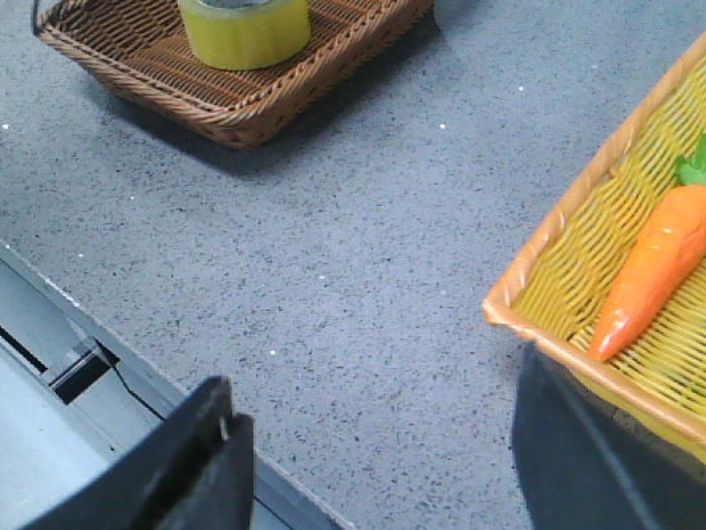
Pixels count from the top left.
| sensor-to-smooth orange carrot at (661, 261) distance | 376mm |
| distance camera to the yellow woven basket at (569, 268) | 368mm |
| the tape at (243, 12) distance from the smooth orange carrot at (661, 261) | 367mm |
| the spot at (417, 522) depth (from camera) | 328mm |
